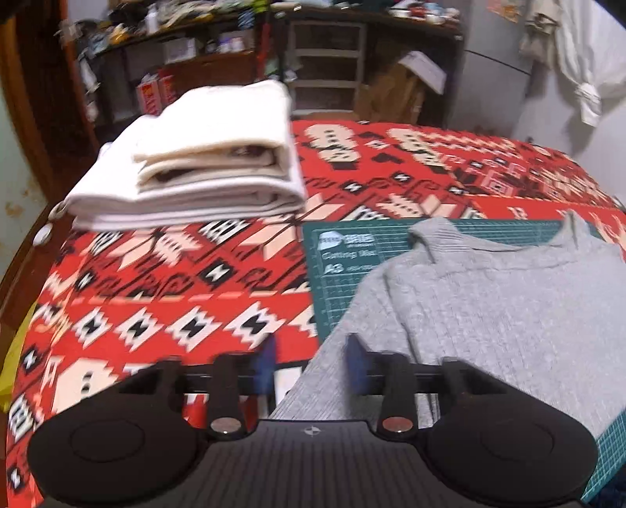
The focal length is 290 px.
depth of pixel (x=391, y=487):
1.6 inches
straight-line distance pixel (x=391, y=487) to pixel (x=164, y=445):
1.8 inches
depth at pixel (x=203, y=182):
9.4 inches
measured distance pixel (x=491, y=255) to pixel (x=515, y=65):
73.2 inches
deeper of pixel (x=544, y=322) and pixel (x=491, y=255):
Pixel (x=491, y=255)
